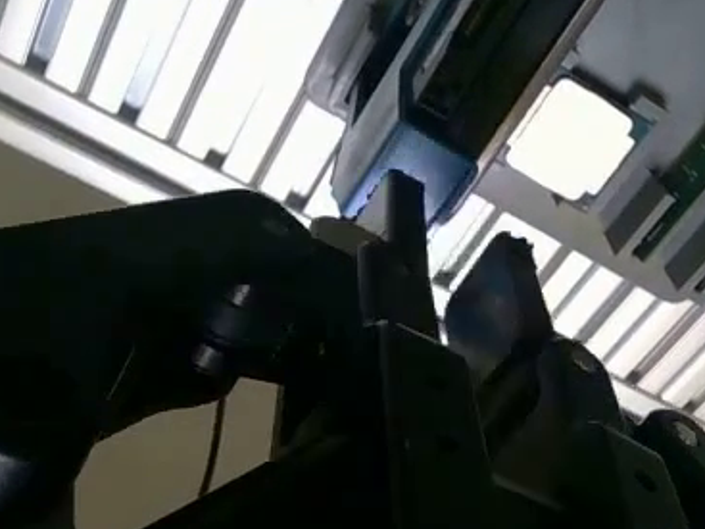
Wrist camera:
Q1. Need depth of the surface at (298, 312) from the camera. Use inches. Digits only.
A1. 4.4

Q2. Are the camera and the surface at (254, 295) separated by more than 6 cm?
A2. yes

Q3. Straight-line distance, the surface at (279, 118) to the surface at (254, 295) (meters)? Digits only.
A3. 0.238

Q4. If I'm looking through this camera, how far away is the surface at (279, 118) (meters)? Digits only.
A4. 0.335

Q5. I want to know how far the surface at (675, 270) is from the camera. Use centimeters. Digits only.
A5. 33.1

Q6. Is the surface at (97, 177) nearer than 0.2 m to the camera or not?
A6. no

